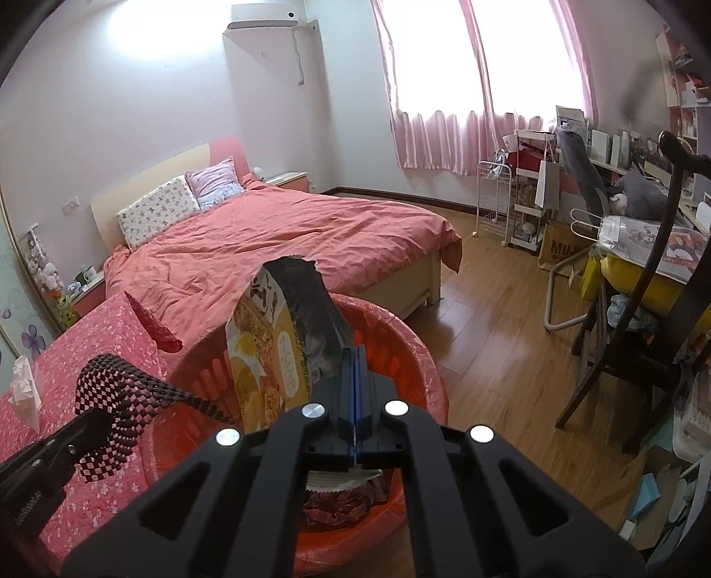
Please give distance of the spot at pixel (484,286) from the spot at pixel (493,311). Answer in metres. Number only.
0.20

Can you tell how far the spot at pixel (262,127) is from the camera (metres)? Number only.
2.28

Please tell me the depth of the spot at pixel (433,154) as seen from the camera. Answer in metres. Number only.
2.08

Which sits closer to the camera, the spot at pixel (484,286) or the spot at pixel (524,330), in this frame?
spot at pixel (524,330)

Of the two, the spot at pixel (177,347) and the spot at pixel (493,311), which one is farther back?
spot at pixel (493,311)

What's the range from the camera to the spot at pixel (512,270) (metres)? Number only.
1.45

